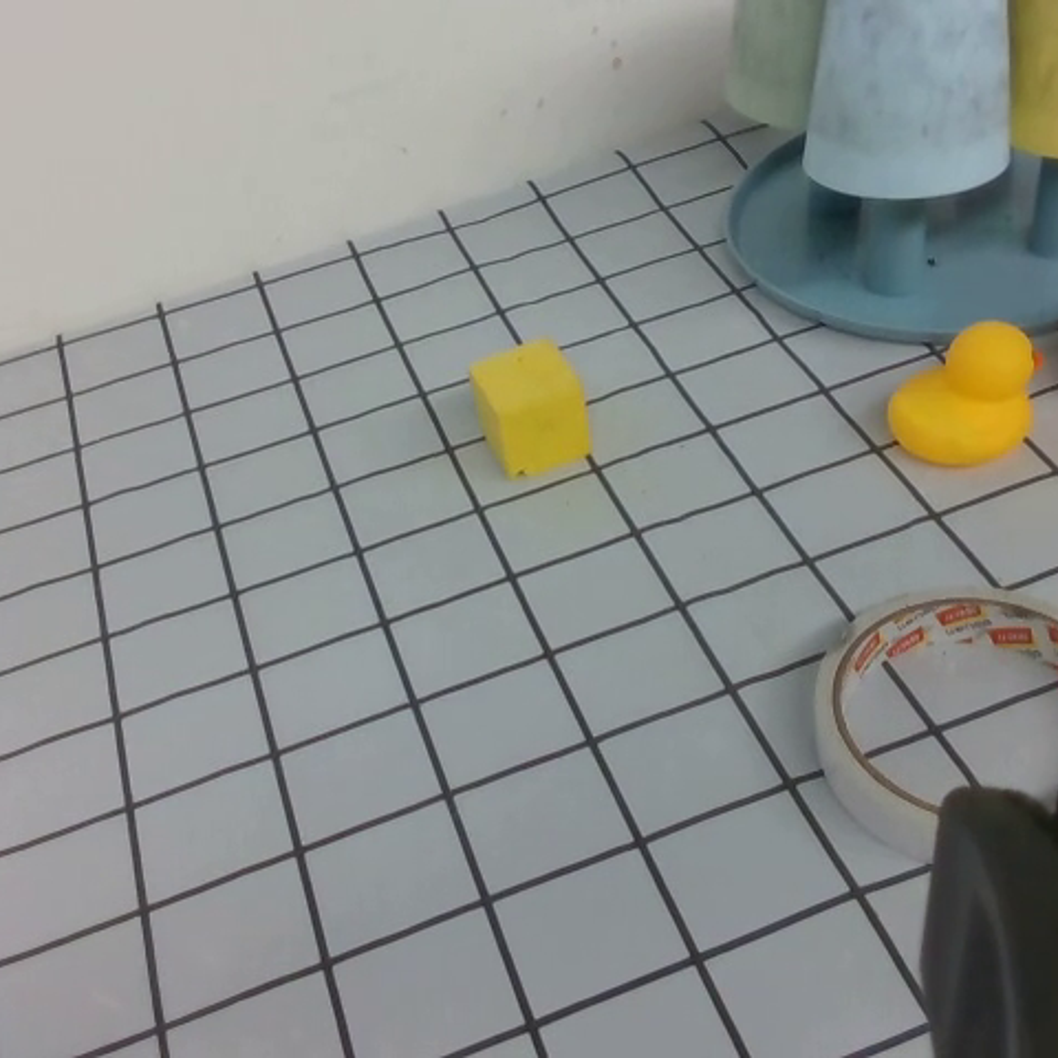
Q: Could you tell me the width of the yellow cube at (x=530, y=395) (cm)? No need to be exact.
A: To grasp the yellow cube at (x=530, y=395), the gripper must open about 4 cm.
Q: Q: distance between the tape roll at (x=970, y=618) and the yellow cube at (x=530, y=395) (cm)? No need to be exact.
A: A straight line from the tape roll at (x=970, y=618) to the yellow cube at (x=530, y=395) would be 17 cm long.
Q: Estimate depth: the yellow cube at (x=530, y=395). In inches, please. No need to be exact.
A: Relative to the camera, the yellow cube at (x=530, y=395) sits at a depth of 19 in.
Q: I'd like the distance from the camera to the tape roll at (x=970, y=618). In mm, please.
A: Seen from the camera, the tape roll at (x=970, y=618) lies at a depth of 417 mm.
